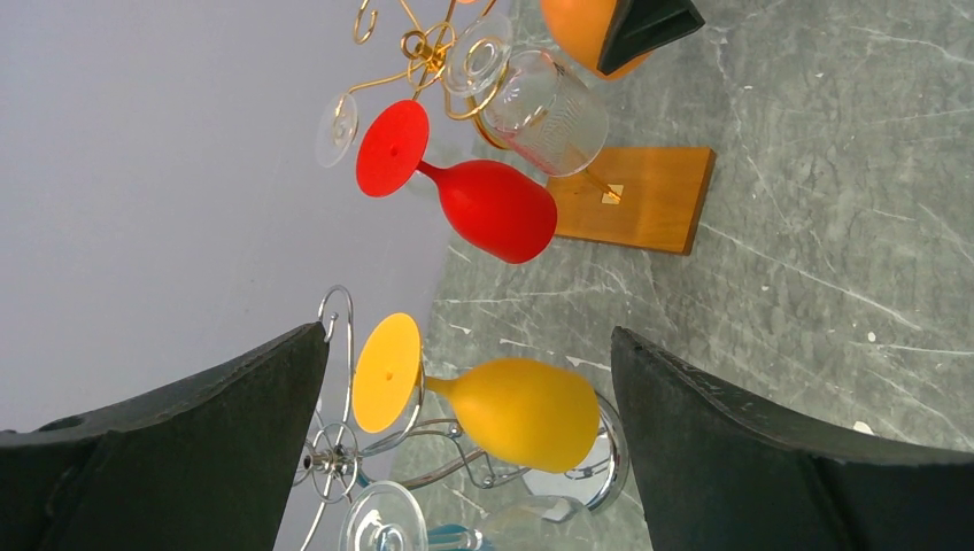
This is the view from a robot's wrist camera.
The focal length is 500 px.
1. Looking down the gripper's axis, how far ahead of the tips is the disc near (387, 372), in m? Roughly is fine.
Approximately 0.07 meters.
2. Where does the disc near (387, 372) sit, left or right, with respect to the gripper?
Left.
